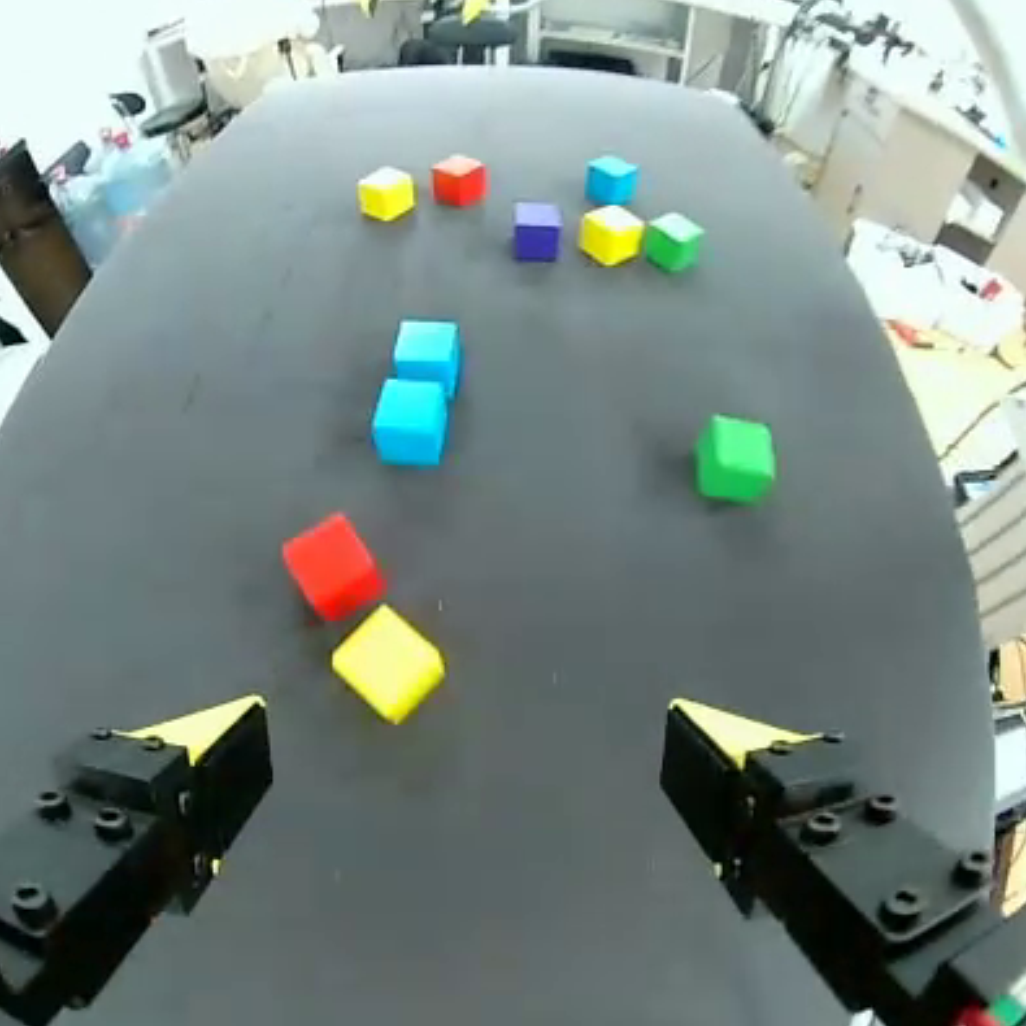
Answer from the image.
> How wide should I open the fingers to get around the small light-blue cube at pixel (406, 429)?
That'd be about 3 cm.
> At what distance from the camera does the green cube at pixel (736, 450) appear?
Estimated at 24 cm.
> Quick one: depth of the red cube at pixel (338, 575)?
Roughly 22 cm from the viewpoint.
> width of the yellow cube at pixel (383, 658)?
It measures about 4 cm.
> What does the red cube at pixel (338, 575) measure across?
Approximately 3 cm.
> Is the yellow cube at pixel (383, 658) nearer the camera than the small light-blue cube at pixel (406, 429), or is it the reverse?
I'd say the yellow cube.
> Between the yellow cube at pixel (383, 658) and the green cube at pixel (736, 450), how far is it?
They're about 19 cm apart.
